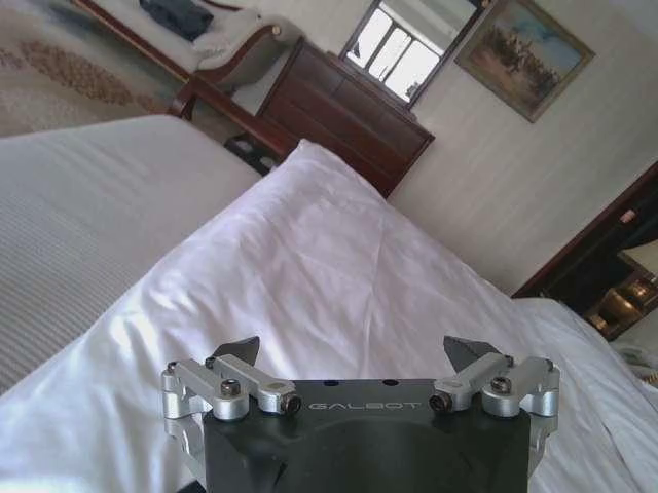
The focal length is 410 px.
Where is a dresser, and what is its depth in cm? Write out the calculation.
Location: (319, 102)
Edges: (280, 76), (415, 160)
Apparent span = √((415 - 280)² + (160 - 76)²) = 159 px
Actual span ≈ 112.6 cm
Depth = focal length × actual span / apparent span = 410 × 112.6 / 159 = 290.4 cm
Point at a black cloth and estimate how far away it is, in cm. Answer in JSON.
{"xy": [183, 17], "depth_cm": 266.2}
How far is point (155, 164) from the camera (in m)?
1.087
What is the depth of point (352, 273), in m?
0.860
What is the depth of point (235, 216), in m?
0.852
